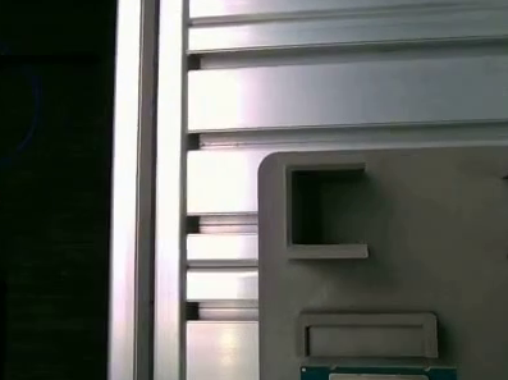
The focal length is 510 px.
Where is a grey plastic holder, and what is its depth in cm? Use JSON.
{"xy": [328, 334], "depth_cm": 20.8}
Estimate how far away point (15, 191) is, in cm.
111.9
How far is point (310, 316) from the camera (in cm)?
21.1
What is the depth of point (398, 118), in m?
0.233
